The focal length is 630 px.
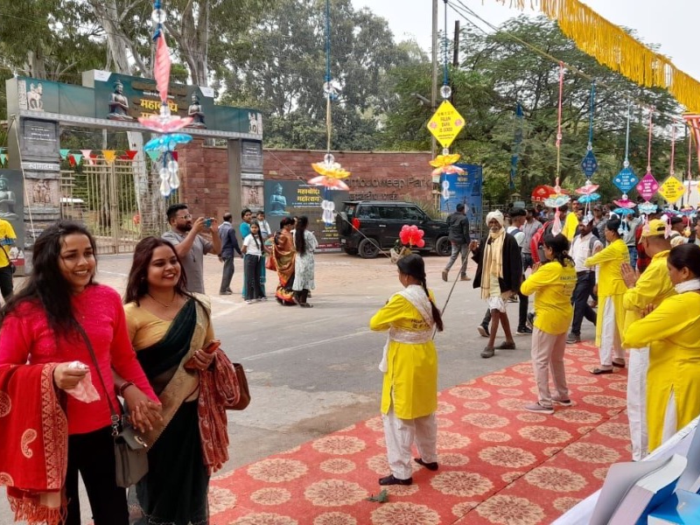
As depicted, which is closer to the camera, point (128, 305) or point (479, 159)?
point (128, 305)

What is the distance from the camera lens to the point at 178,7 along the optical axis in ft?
74.9

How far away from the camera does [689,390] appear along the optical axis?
320 cm

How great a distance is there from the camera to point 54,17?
2275 cm

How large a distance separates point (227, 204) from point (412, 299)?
16.8 m

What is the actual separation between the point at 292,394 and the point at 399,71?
2418 centimetres

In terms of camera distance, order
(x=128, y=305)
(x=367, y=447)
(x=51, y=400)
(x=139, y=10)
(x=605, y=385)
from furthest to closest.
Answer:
(x=139, y=10) > (x=605, y=385) > (x=367, y=447) > (x=128, y=305) > (x=51, y=400)

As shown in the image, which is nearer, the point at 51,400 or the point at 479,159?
the point at 51,400

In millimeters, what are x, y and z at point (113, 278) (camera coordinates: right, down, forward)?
(-5001, 342, 13327)

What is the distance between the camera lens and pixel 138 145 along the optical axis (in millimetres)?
21432

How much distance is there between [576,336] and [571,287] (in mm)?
2842

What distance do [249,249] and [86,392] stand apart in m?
8.71

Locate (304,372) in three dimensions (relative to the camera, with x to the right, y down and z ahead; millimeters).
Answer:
(-454, 1106, 6348)

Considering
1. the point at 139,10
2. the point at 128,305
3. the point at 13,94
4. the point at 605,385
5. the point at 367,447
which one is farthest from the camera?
the point at 139,10

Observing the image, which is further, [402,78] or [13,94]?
[402,78]

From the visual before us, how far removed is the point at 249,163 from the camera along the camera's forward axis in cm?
1849

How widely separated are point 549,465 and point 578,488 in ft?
1.14

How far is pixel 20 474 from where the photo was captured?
2.15 metres

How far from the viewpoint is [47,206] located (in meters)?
13.9

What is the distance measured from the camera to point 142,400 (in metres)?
2.44

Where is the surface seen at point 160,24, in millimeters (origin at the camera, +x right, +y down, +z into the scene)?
(-1539, -1929, 5123)

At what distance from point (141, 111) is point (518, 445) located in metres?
13.7

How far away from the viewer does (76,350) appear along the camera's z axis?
2.31 m
